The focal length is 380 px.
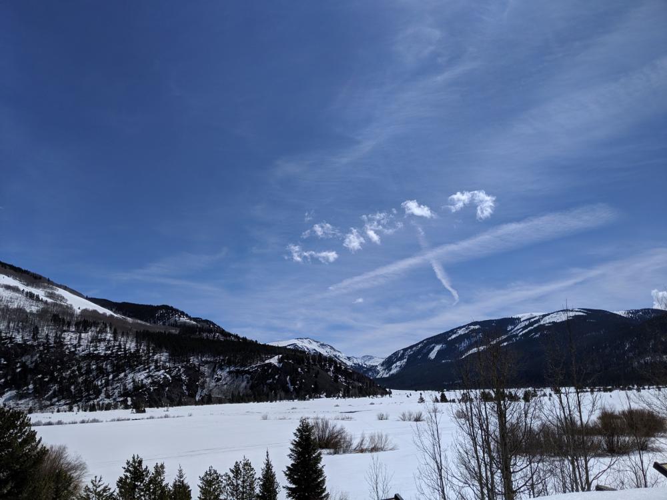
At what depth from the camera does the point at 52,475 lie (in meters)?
13.9

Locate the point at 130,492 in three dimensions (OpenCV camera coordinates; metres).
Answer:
(-7.01, 8.37, 13.07)

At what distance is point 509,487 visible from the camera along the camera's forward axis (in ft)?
34.3

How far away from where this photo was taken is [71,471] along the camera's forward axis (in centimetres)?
1984

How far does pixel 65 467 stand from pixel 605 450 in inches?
1307

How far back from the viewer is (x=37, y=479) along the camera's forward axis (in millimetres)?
12672

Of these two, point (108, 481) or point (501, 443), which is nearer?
point (501, 443)

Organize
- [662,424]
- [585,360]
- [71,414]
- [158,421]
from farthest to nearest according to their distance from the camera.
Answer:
1. [71,414]
2. [158,421]
3. [662,424]
4. [585,360]

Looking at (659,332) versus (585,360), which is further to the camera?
(659,332)

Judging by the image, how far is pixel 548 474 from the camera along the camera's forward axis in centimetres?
1966

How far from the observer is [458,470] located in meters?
20.9

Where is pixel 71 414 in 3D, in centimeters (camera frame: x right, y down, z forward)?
(-4490, 2820, 6494)

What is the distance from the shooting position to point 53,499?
1203 centimetres

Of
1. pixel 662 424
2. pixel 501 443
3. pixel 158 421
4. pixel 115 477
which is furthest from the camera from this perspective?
pixel 158 421

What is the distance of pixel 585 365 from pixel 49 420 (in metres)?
69.6

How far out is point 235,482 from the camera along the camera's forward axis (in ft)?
58.4

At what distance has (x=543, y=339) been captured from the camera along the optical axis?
18.3 meters

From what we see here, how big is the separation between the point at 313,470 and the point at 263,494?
7.71 feet

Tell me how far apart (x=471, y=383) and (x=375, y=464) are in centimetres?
1226

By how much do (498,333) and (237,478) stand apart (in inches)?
487

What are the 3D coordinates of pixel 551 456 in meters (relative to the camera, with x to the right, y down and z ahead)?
(10.93, 10.36, 19.00)

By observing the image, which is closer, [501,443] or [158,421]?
[501,443]

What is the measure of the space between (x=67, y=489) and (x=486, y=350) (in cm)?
1545
